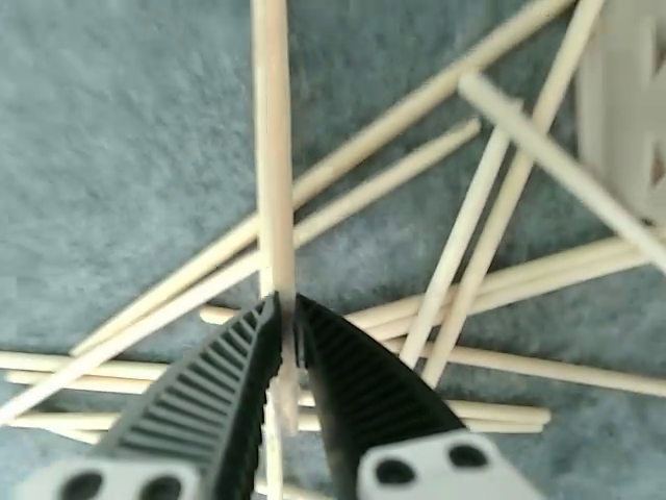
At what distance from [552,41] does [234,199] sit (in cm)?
9.9

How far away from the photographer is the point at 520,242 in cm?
14.5

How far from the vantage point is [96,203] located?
149 millimetres

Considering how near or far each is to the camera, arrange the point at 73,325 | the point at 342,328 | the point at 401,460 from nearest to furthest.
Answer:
the point at 401,460, the point at 342,328, the point at 73,325

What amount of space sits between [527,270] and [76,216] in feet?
0.46

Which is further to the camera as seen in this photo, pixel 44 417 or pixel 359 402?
pixel 44 417

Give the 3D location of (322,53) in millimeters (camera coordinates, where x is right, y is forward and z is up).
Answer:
(-1, 130, 53)

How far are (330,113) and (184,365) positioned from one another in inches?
3.07

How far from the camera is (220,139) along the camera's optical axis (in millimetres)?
142

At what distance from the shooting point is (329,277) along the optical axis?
148mm

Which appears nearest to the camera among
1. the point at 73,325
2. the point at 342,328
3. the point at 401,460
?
the point at 401,460

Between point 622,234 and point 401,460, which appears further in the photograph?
point 622,234

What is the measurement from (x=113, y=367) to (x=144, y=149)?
2.97 inches

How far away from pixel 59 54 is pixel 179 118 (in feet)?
0.12

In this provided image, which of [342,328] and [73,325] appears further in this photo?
[73,325]

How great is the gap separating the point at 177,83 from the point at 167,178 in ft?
0.09

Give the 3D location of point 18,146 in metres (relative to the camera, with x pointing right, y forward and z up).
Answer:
(-0.092, 0.144, 0.031)

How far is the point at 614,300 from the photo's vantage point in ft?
0.48

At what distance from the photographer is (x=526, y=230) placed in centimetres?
14.4

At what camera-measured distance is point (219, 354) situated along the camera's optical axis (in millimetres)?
106

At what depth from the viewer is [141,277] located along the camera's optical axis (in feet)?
0.51

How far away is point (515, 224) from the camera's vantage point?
0.470ft

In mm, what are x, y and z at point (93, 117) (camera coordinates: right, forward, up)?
(-67, 139, 38)
